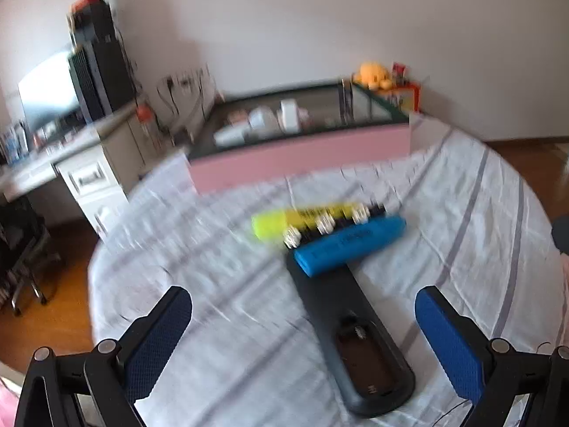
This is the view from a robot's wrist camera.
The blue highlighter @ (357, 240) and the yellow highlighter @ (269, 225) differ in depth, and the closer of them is the blue highlighter.
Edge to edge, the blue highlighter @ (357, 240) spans 3 centimetres.
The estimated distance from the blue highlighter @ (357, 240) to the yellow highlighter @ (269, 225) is 8 centimetres.
